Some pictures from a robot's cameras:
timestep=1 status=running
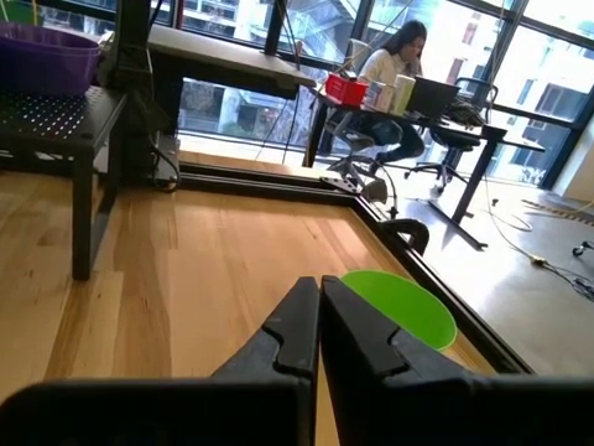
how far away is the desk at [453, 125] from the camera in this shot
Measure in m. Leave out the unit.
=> 2.83
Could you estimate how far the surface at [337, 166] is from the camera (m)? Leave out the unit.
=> 3.12
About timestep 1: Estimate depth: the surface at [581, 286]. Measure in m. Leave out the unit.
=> 2.87
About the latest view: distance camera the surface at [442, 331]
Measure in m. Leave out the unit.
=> 0.39
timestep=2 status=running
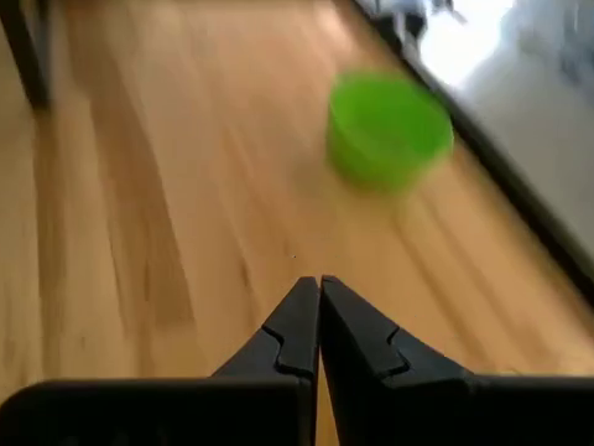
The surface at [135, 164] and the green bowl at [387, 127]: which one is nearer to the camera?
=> surface at [135, 164]
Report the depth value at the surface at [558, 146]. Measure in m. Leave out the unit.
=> 2.17
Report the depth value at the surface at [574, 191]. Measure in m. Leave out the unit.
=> 1.97
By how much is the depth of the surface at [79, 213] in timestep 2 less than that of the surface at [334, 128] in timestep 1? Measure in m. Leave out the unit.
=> 2.73
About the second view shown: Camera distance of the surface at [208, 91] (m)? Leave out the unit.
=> 0.39
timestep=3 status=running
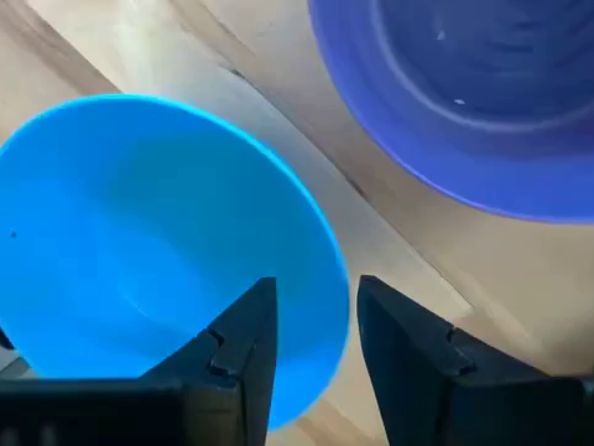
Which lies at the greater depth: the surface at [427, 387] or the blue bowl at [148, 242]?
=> blue bowl at [148, 242]
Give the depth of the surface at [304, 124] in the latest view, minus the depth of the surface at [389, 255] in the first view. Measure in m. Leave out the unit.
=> -0.44
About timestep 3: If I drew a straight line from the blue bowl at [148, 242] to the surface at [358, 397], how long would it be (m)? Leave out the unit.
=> 0.11
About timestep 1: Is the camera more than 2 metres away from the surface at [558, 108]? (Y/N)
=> Y
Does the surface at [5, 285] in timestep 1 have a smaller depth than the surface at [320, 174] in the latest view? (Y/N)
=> N
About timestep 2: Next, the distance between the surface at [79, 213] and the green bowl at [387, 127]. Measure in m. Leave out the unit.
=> 0.30
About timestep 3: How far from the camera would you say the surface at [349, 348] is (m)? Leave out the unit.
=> 0.17
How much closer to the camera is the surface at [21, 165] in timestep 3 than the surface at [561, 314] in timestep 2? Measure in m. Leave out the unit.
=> 0.22
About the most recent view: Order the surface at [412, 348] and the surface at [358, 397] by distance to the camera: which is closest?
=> surface at [412, 348]
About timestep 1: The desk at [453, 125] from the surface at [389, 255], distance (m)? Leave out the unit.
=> 2.54
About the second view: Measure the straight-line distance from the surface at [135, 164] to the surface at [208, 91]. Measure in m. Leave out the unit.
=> 0.12
